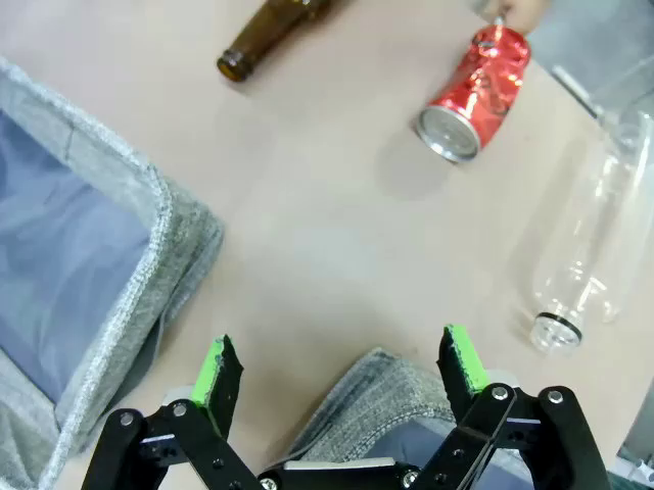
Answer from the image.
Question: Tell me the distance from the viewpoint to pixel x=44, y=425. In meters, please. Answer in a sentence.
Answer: Pixel x=44, y=425 is at a depth of 0.20 meters.

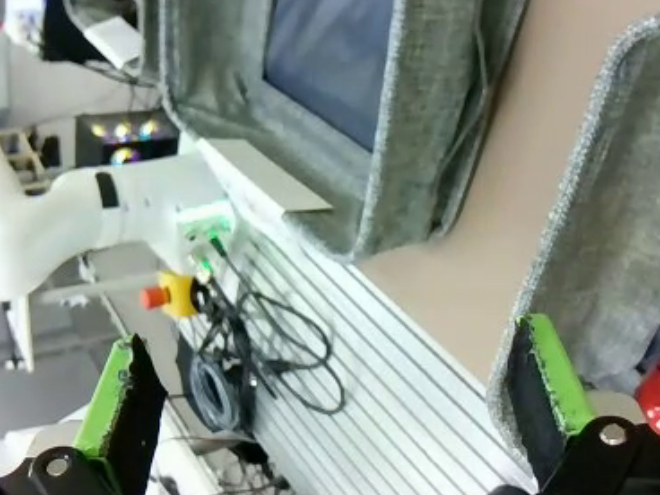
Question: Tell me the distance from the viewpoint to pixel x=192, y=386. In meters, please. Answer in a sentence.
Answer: Pixel x=192, y=386 is at a depth of 1.12 meters.

